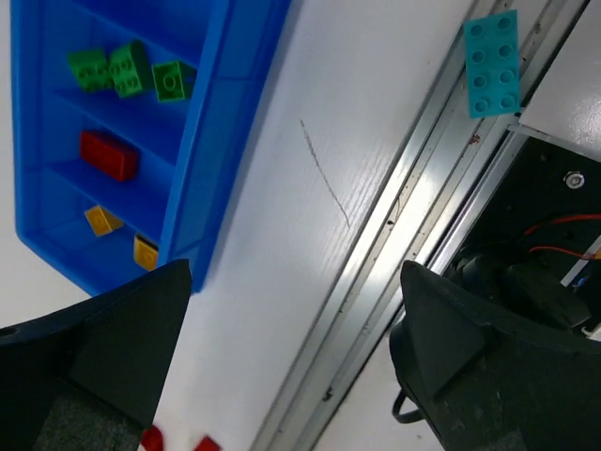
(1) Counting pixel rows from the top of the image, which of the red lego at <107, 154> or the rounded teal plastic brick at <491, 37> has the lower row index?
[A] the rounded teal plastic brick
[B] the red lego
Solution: A
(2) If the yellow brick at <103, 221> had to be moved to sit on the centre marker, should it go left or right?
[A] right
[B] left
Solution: A
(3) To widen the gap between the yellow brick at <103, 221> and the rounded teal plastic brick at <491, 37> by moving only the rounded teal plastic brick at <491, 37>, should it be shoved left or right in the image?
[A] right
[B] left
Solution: A
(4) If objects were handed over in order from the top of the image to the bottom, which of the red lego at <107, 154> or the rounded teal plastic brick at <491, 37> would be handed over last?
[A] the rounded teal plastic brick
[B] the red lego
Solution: B
